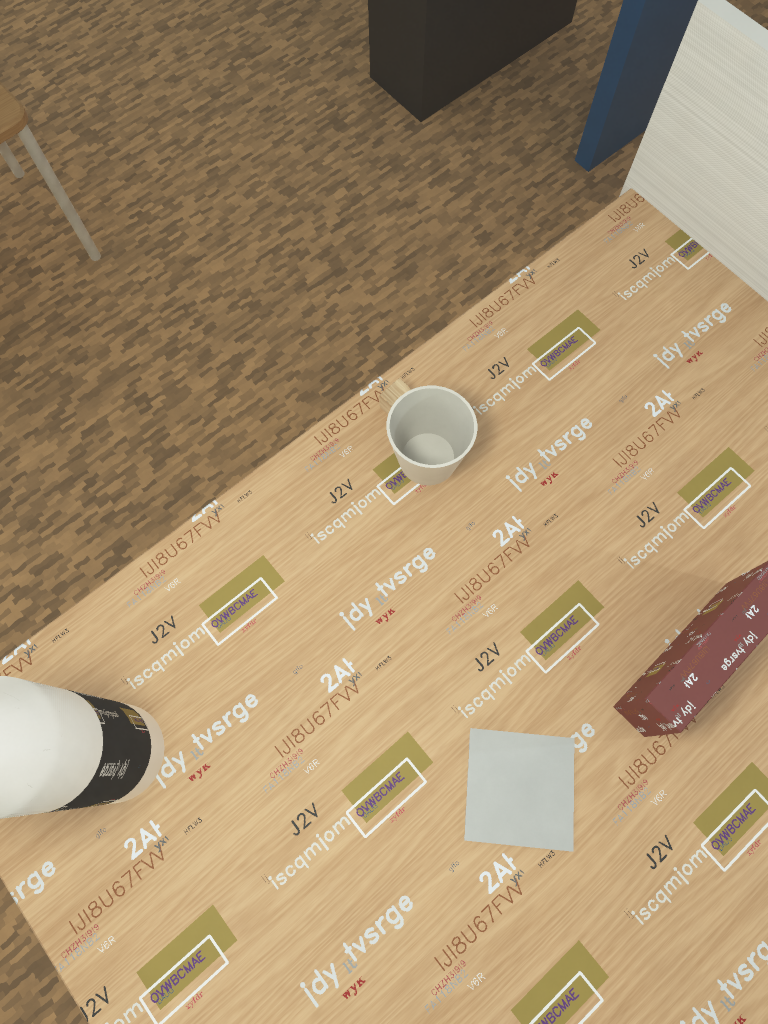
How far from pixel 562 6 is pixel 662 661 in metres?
2.230

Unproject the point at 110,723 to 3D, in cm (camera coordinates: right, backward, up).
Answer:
(-21.0, -56.4, -16.3)

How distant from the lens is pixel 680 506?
0.759 meters

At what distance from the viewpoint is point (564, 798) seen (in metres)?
0.665

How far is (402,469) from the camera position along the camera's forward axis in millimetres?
760

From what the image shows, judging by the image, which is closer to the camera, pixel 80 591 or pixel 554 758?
pixel 554 758

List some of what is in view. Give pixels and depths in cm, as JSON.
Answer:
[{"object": "tile", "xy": [520, 790], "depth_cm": 66.8}]

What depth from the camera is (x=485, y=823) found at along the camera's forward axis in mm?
659

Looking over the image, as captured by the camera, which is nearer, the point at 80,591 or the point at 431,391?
the point at 431,391

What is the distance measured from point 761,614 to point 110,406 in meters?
1.618

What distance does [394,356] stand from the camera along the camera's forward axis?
188.3 cm

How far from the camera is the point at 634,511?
0.758 meters

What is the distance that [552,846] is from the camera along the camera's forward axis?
2.140 ft

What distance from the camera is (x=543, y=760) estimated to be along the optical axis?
0.676m

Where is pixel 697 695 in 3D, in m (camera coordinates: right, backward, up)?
(0.259, -0.607, -0.152)

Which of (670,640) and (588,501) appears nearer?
(670,640)

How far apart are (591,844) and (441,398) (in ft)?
1.429

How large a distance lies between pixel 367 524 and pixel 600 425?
274mm
